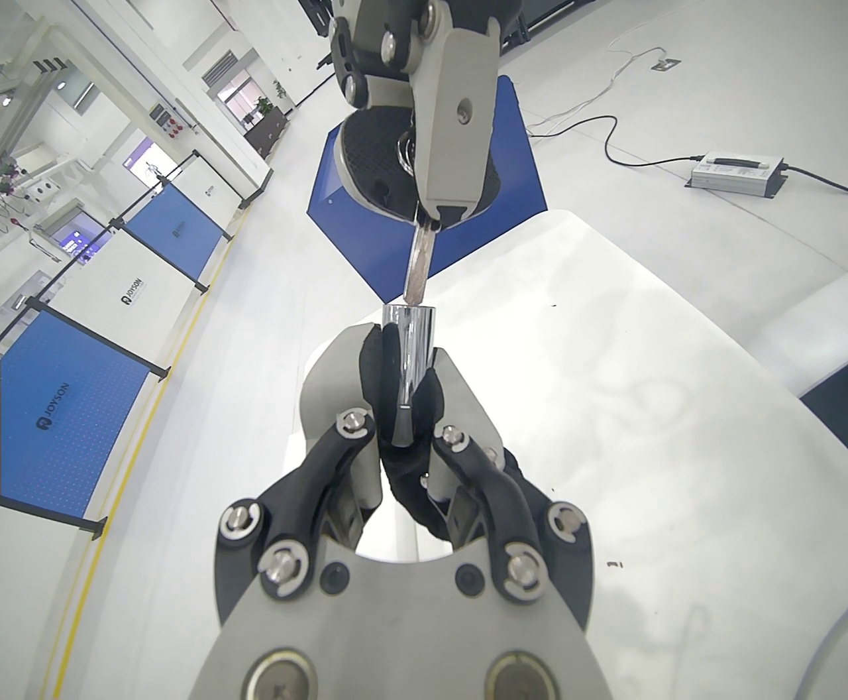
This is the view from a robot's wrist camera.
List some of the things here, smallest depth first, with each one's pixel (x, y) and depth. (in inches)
blue partition panel: [377, 246]; 25.6 in
white partition panel: [128, 295]; 120.0 in
blue partition panel: [171, 224]; 155.0 in
white partition panel: [197, 180]; 188.2 in

